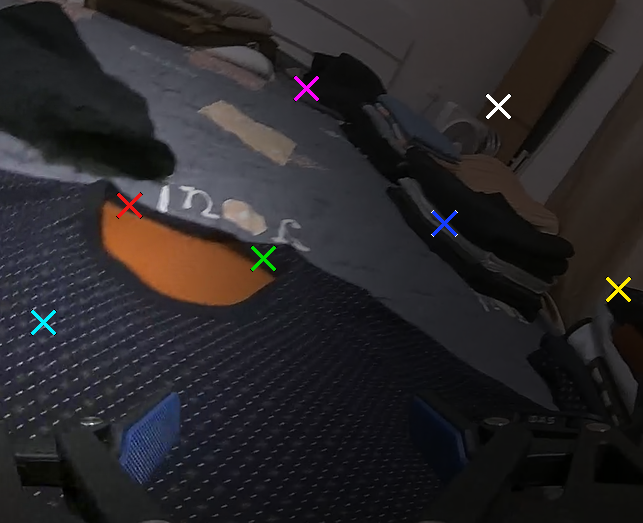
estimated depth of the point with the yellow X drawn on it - 60.9cm
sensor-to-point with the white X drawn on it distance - 201.4cm
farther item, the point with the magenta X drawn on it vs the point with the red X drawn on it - the point with the magenta X drawn on it
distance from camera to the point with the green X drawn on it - 45.3cm
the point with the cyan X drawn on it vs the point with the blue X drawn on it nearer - the point with the cyan X drawn on it
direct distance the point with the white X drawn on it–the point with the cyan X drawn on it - 217.4cm
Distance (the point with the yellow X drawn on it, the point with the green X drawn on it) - 53.2cm
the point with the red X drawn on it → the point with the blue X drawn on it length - 62.9cm
